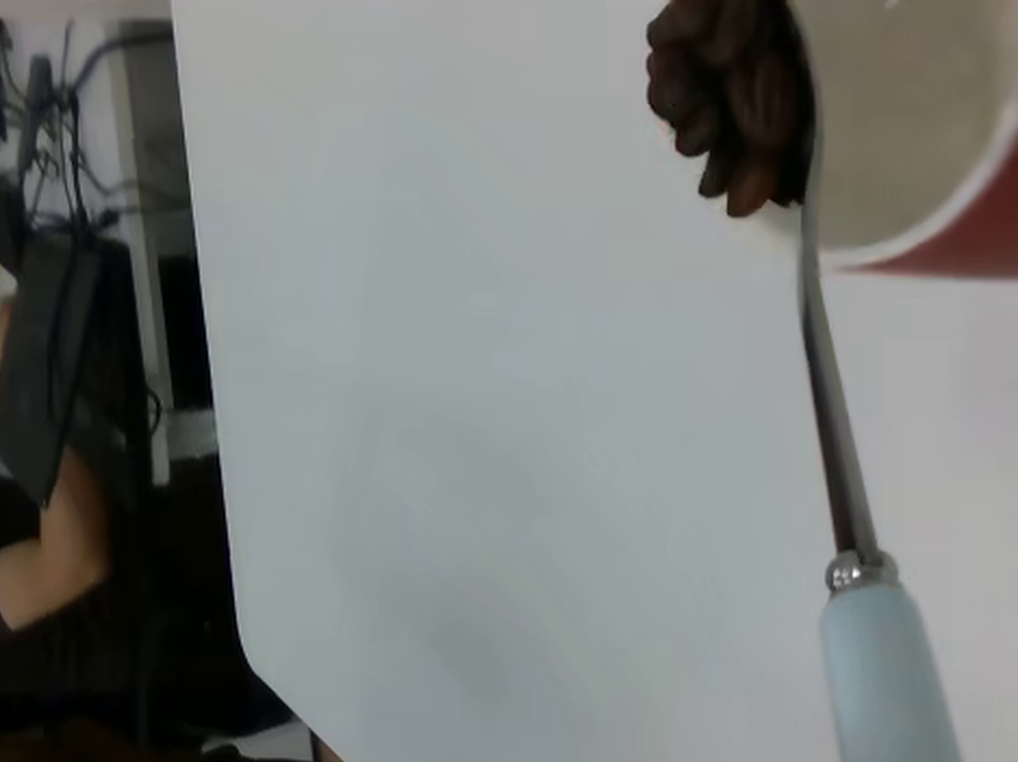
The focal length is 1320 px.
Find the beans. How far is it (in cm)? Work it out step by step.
Location: (730, 85)
Endpoints: (652, 108), (812, 108)
Span in the image = 812 − 652 = 160 px
True span ≈ 3.0 cm
Depth = focal length × true span ÷ span in the image = 1320 × 3.0 ÷ 160 = 24.8 cm
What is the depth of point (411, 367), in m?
0.550
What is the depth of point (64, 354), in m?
1.247
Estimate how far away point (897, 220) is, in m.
0.193
